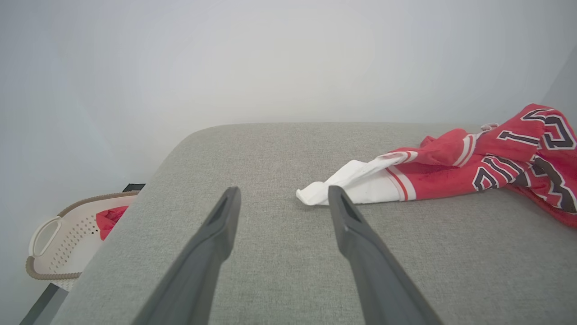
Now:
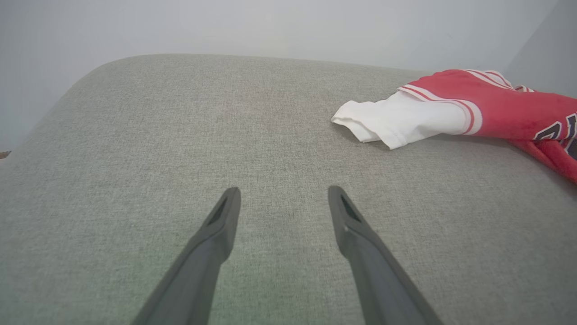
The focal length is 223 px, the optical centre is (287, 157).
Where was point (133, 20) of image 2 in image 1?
[210, 100]
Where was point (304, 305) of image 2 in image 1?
[339, 292]
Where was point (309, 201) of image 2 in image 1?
hidden
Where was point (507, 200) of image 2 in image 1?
[507, 229]
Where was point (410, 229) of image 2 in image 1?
[418, 248]
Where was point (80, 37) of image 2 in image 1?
[173, 112]
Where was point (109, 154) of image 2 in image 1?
[209, 194]
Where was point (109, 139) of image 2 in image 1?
[208, 185]
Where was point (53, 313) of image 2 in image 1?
hidden
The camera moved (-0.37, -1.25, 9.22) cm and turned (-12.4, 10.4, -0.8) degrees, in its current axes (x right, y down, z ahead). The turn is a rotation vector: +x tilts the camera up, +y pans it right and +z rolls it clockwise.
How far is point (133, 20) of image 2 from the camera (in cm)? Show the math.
In image 1: (210, 100)
Lens distortion: too large to triangulate
Depth ≈ 44.6 cm
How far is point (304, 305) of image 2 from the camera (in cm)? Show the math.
In image 1: (339, 292)
Lens distortion: small
Corrected for the turn = (339, 292) rotated by (12.4, -10.4, 0.8) degrees = (293, 231)
Parallax in y = 231 − 305 = -74 px
Pixels from centre = 231 − 157 = 74 px
Depth = (focal length × move down − pixels from centre × move ahead) ÷ parallax = (223 × (-1.25) − 74 × 9.22) ÷ (-74) = (-278.75 − 682.28) ÷ (-74) = -961.03 ÷ (-74) = 13.0 cm
